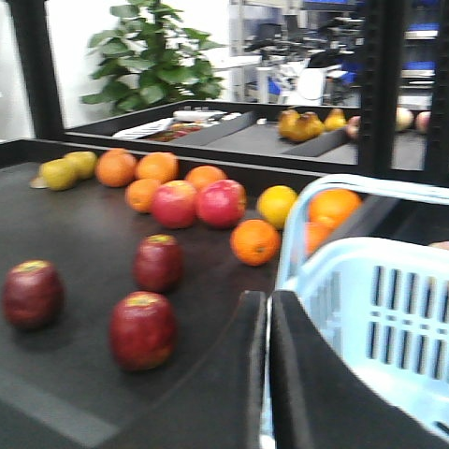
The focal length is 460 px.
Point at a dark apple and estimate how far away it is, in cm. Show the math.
Position in the image: (143, 329)
Opposite edges: (143, 291), (143, 369)
Size in pixels = 369 - 291 = 78 px
Actual size ~ 8.3 cm
Distance = focal length * actual size / size in pixels = 460 * 8.3 / 78 = 48.9 cm
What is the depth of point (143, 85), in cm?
273.7
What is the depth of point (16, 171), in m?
1.32
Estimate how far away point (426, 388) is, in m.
0.47
